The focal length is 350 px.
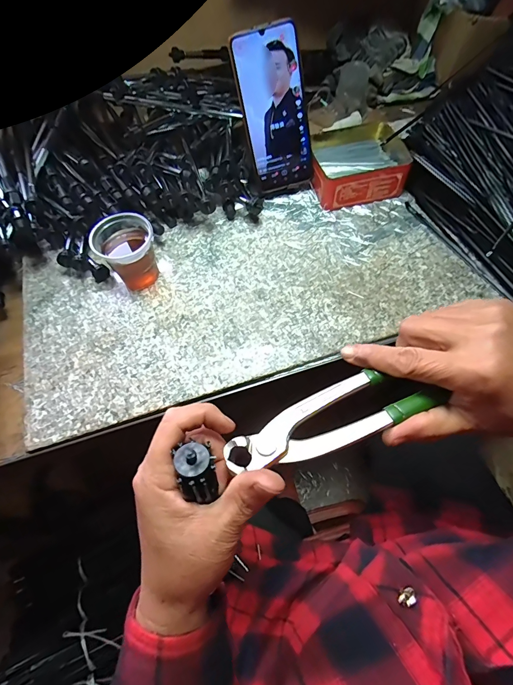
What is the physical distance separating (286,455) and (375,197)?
40.2cm

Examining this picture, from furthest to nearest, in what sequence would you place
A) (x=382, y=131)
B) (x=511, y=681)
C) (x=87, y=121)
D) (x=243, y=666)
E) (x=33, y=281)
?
(x=87, y=121)
(x=382, y=131)
(x=33, y=281)
(x=243, y=666)
(x=511, y=681)

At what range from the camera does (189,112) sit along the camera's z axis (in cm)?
51.9

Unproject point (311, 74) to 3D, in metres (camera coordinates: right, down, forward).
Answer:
(0.104, -0.502, 0.649)

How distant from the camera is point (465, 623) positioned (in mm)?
199

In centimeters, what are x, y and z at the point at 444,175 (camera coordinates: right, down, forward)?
(23.7, -21.1, 43.5)

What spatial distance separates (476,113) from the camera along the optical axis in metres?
0.446

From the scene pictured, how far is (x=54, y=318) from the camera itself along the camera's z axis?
1.347ft

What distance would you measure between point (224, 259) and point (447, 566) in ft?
1.225

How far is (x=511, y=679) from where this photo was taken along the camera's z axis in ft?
0.520

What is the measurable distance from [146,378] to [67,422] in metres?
0.087

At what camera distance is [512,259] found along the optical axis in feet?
1.304

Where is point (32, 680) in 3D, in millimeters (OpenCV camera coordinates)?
(-467, 704, 721)

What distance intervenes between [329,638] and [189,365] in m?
0.255

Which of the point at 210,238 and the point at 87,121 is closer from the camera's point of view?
the point at 210,238

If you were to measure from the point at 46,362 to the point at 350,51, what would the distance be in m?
0.722

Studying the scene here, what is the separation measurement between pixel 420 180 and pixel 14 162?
1.794ft

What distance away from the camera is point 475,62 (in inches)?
18.62

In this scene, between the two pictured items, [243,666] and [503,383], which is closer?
[503,383]

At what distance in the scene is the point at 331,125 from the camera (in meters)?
0.597

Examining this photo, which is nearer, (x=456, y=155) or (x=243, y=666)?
(x=243, y=666)

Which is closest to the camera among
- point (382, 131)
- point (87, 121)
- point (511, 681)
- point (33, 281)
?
point (511, 681)

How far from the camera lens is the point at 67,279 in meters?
0.439
